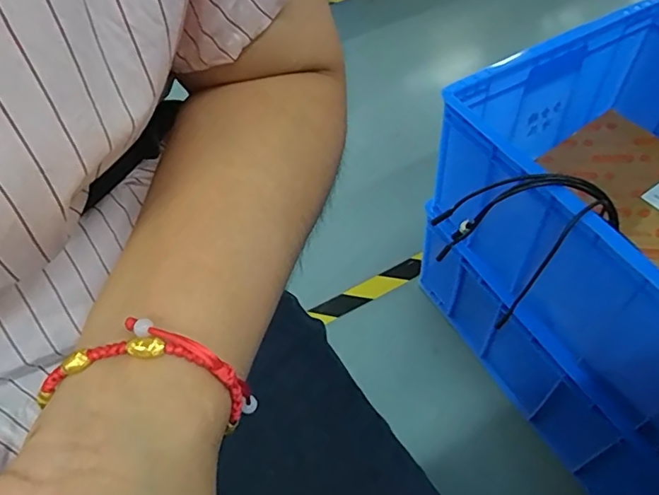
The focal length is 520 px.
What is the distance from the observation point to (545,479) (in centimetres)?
79.2

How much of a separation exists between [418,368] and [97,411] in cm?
85.3

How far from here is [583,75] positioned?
2.616 ft

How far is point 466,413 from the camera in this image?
882mm

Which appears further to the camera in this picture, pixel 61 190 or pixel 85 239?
pixel 85 239

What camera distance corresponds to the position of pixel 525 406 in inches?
34.36

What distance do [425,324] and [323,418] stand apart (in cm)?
69.6

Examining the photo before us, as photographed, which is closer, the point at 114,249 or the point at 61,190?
the point at 61,190

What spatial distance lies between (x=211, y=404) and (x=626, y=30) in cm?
87.2

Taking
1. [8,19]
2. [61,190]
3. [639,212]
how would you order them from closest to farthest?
[8,19] < [61,190] < [639,212]

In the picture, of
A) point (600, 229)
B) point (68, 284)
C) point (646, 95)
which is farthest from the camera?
point (646, 95)

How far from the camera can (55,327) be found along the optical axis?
0.246 metres

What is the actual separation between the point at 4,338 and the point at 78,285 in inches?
1.48

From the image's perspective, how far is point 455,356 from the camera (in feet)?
3.104

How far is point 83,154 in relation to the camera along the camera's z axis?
0.577 feet

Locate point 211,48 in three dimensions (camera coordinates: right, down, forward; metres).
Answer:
(-0.053, -0.088, 0.233)

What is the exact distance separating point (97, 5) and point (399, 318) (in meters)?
0.892

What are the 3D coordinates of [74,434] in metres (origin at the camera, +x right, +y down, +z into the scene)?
(-0.066, 0.048, 0.136)

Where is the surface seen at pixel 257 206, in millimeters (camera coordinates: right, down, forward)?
(-29, -17, 212)

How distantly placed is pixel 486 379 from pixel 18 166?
879 mm

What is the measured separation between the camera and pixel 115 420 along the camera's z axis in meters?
0.135

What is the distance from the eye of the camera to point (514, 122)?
0.795 meters

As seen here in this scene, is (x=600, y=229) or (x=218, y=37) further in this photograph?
(x=600, y=229)
